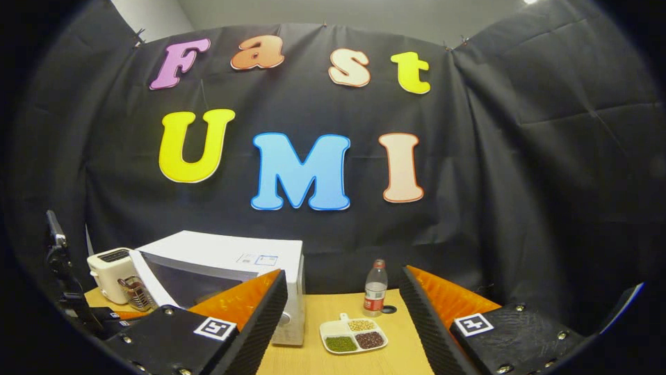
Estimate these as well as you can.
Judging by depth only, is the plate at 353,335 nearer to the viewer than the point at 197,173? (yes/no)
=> Yes.
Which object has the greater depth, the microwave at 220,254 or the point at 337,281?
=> point at 337,281
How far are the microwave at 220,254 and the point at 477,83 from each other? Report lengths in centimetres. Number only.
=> 120.3
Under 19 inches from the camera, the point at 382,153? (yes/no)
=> No.
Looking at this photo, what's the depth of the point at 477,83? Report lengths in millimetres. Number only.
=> 756
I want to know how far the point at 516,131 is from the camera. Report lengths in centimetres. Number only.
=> 59.5
